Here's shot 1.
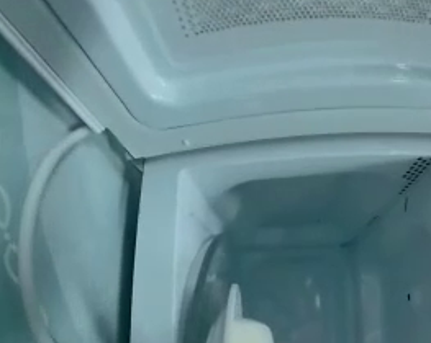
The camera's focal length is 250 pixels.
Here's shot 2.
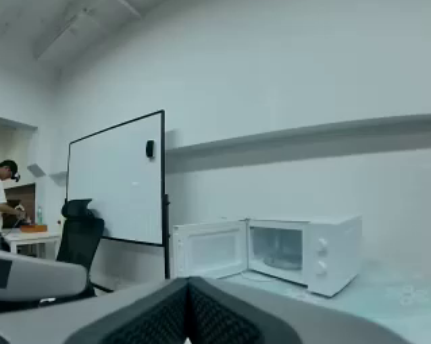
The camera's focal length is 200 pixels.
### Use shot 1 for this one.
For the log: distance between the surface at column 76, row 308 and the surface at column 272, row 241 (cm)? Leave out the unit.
29.2

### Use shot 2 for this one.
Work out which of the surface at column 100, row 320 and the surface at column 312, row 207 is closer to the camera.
surface at column 100, row 320

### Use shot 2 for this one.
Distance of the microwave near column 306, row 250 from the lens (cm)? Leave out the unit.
70.8

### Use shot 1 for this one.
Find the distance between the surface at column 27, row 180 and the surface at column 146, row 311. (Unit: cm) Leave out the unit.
9.8

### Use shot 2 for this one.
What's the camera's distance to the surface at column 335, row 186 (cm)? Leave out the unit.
114.4

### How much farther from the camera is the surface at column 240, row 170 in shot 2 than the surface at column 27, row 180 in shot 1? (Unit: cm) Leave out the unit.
127.5

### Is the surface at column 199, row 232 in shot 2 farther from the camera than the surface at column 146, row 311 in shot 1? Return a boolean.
true

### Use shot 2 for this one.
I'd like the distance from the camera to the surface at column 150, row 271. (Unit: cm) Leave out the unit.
156.3

